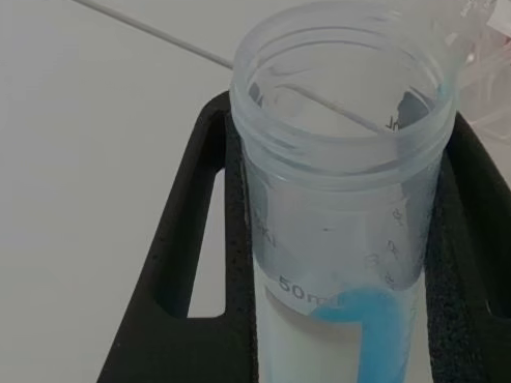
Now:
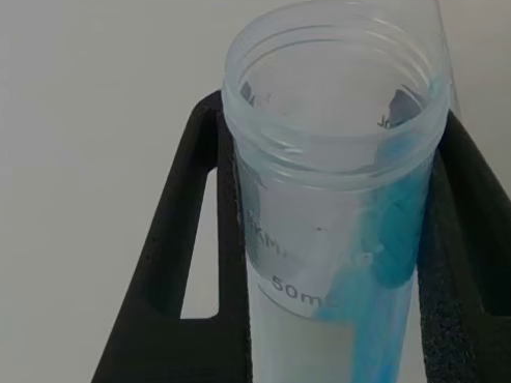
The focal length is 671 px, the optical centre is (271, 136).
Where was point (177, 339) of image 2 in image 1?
on the gripper
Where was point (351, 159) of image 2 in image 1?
moved
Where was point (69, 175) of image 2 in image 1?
[75, 251]
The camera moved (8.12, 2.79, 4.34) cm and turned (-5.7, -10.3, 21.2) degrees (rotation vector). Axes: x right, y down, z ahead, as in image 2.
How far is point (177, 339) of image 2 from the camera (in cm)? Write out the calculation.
In image 1: it moves with the camera, so can't triangulate
Depth ≈ 7.7 cm
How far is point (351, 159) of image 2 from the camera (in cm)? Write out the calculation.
In image 1: it moved, so can't triangulate
Depth ≈ 9.8 cm
